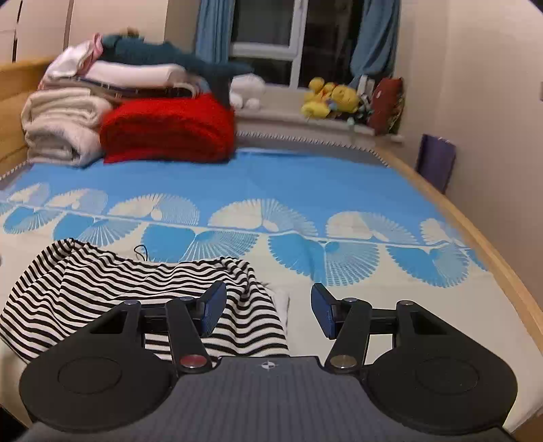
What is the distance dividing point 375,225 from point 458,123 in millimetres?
1000

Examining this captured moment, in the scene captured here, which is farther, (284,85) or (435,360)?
(284,85)

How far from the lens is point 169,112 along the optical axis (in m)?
0.821

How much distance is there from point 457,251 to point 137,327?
2.559ft

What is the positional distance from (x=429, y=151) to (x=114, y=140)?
1526mm

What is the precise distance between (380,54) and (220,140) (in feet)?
5.189

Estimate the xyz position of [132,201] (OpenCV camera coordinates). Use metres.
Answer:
(-0.405, -0.076, 0.668)

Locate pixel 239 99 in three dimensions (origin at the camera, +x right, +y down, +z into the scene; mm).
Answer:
(-173, -736, 1326)

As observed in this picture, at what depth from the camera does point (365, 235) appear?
0.628 metres

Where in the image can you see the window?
(267, 37)

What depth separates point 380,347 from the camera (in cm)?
32.6

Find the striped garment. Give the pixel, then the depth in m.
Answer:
(101, 289), 0.343 m

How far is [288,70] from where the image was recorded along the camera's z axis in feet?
6.294

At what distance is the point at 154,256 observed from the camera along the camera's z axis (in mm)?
492

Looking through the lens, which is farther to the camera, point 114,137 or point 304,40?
point 304,40

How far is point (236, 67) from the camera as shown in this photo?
88.4 centimetres

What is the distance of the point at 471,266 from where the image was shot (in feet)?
1.733

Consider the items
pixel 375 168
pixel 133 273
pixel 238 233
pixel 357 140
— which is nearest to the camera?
pixel 133 273

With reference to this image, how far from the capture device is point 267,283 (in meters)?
0.459
